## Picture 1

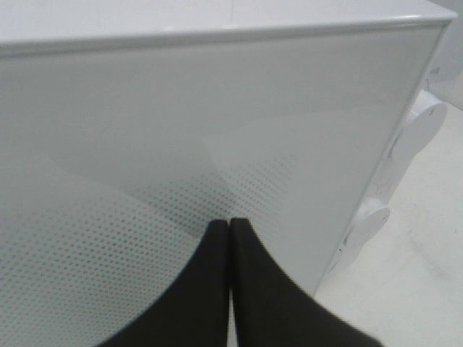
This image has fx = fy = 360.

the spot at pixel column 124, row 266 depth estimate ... 4.6 in
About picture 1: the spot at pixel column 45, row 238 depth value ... 3.8 in
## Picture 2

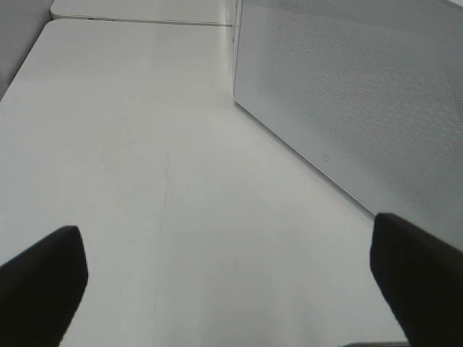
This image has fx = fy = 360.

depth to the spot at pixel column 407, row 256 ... 4.0 in
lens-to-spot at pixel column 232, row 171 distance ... 17.9 in
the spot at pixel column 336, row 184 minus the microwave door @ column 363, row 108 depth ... 3.8 in
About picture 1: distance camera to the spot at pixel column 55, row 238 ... 3.9 in
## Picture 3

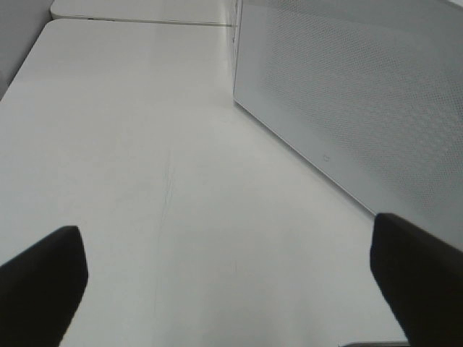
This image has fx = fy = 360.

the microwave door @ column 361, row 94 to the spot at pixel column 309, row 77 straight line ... 2.5 in
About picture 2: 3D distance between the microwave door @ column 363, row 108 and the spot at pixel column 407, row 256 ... 11.0 in
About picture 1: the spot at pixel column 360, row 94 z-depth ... 4.9 in
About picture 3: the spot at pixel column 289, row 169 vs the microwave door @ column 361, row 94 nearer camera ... The microwave door @ column 361, row 94
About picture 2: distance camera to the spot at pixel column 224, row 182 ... 17.5 in
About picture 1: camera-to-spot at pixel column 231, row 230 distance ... 4.2 in
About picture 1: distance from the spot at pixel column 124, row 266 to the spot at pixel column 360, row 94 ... 3.9 in
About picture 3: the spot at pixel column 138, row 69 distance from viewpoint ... 22.9 in
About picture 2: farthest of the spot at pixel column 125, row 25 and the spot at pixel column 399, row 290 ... The spot at pixel column 125, row 25
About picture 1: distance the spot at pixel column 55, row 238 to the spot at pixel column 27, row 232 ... 0.3 in
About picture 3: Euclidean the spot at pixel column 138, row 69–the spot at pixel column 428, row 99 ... 17.0 in
